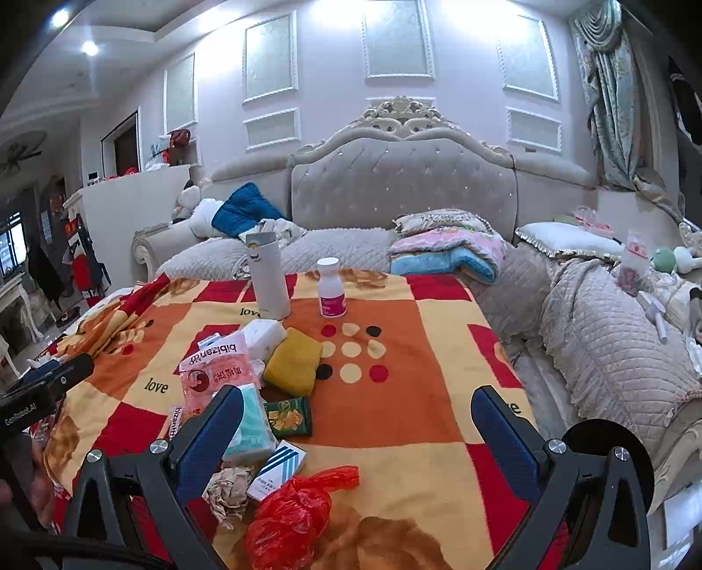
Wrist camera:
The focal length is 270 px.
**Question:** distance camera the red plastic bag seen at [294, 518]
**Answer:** Around 15.7 centimeters.

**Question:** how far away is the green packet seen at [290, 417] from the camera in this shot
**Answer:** Looks like 29.2 centimeters.

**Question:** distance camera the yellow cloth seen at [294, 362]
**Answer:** Depth: 34.2 centimeters.

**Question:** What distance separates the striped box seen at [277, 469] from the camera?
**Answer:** Estimated at 21.8 centimeters.

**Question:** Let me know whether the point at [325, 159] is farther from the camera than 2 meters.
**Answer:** no

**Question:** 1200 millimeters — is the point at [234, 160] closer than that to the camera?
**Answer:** no

